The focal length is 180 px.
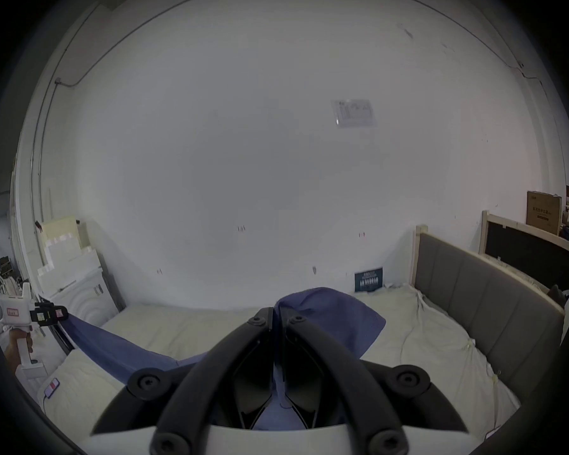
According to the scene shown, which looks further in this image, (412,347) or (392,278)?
(392,278)

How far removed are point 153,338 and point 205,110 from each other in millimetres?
1244

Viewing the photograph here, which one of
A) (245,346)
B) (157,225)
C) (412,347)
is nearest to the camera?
(245,346)

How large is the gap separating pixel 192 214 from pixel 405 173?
116.7 cm

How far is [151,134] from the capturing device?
775 millimetres

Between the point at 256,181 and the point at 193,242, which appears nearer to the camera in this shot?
the point at 256,181

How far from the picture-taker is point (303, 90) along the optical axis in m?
0.738

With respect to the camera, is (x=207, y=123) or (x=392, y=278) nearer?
(x=207, y=123)

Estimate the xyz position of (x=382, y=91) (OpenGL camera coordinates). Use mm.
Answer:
(547, 758, -713)

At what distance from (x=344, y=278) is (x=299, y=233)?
360 mm

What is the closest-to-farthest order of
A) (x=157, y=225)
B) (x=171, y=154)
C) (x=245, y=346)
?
1. (x=245, y=346)
2. (x=171, y=154)
3. (x=157, y=225)

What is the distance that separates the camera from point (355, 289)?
0.937 metres

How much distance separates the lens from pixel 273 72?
71.5cm

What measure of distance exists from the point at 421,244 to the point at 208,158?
1175 millimetres

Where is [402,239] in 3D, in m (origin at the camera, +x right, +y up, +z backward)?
(0.672, -0.067, -0.878)

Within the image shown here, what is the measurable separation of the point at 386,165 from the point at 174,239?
123.1 cm

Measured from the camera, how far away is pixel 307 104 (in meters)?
0.755

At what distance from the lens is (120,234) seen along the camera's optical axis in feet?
3.015

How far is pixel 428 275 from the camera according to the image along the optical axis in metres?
0.680

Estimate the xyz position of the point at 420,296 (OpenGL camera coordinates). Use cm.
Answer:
(64.6, -32.2, -65.0)

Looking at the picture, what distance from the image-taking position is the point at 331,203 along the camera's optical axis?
2.804 ft

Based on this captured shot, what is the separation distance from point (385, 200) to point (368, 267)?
37.4 cm

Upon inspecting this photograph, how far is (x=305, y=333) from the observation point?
0.072 meters
